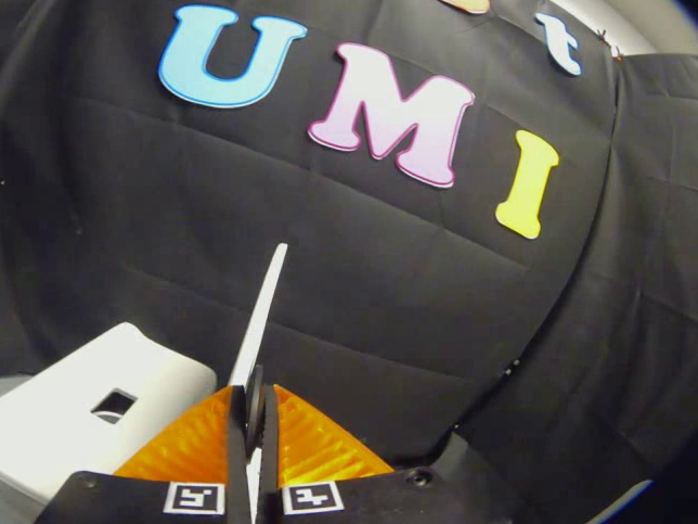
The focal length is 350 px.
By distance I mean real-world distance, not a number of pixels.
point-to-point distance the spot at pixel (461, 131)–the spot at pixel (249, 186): 21.6 in
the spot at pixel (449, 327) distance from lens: 35.3 in
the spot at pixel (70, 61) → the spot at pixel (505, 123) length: 47.8 in
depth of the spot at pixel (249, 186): 29.4 in
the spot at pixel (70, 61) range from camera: 23.3 in
